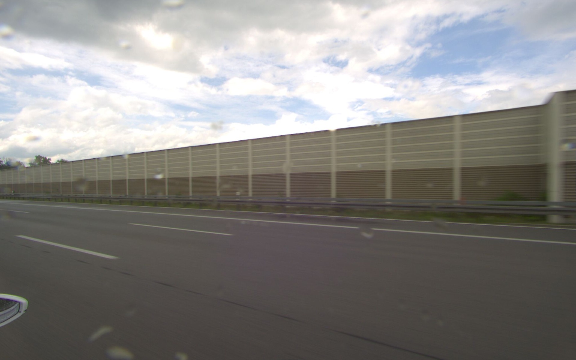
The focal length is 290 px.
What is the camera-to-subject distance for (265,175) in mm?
25208

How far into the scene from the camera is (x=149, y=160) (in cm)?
3469

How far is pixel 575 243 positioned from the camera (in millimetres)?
8241

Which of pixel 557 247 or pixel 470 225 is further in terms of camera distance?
pixel 470 225

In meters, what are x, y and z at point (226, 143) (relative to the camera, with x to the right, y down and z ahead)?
(-5.81, -3.78, 27.83)

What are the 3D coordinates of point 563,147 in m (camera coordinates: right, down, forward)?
(12.25, -1.61, 13.09)

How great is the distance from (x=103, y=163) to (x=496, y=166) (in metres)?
44.6

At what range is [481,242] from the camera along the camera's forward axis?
27.9 feet

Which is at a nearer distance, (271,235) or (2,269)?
(2,269)

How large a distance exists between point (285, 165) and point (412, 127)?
10020 millimetres

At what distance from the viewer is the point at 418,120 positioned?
61.6 feet

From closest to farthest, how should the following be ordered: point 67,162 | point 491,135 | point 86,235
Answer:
point 86,235 < point 491,135 < point 67,162

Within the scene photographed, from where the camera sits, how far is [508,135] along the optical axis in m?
16.4

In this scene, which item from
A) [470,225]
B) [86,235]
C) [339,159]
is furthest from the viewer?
[339,159]

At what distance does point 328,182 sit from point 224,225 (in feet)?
37.6

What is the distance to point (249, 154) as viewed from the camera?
2616 centimetres

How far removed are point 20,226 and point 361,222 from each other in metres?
14.3

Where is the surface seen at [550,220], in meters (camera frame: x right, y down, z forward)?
(12.43, 1.60, 13.95)

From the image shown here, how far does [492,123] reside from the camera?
660 inches

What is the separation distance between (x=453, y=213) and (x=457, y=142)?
13.9 feet

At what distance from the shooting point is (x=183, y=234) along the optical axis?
9.99 m

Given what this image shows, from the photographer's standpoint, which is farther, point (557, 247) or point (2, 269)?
point (557, 247)

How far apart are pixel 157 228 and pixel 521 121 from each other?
1904cm
